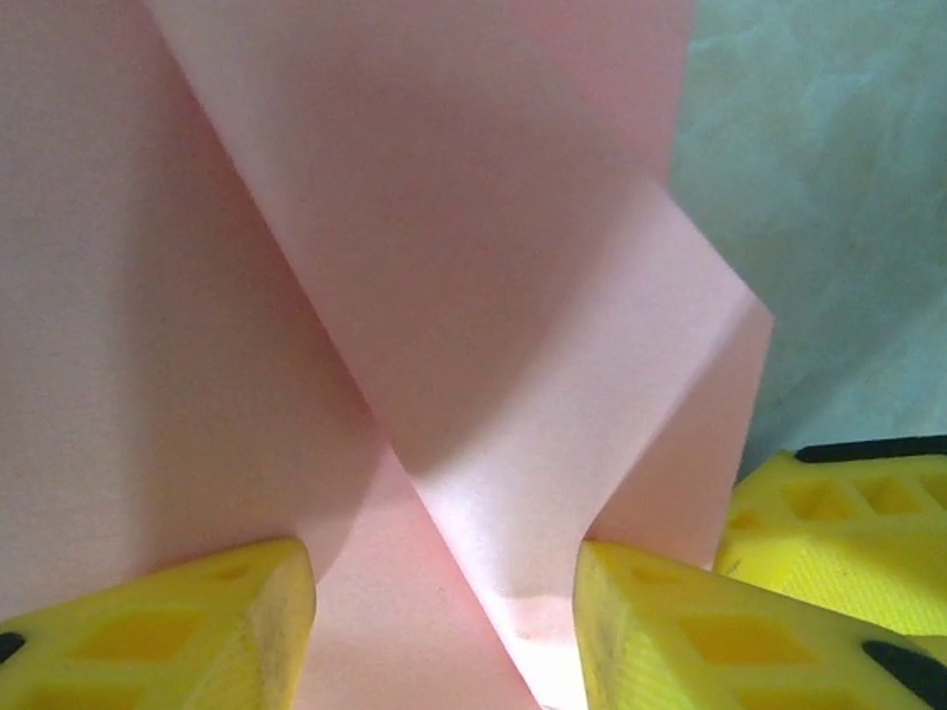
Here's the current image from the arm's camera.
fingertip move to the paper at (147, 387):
3.4 cm left / 3.3 cm up / 0.4 cm back
